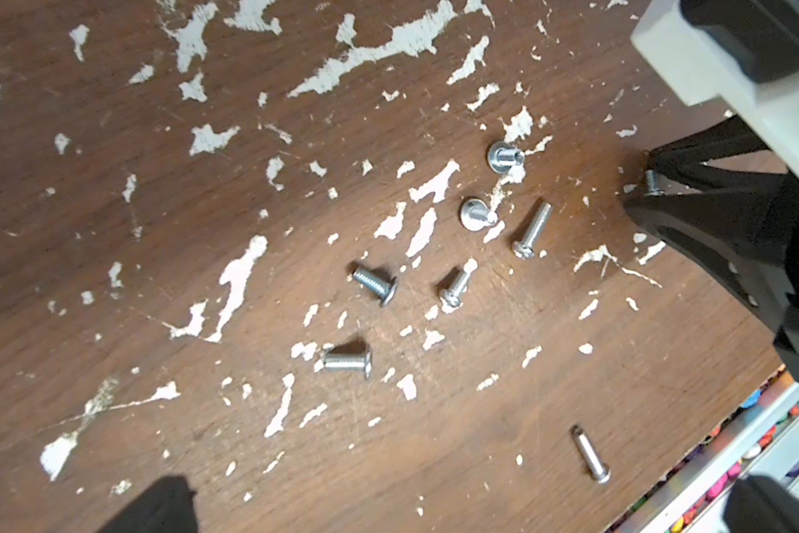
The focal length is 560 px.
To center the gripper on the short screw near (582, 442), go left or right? Right, as far as I can tell.
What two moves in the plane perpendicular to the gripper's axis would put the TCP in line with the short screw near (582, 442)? Shift 56 mm right and 113 mm down.
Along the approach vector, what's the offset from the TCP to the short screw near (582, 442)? It's 107 mm.
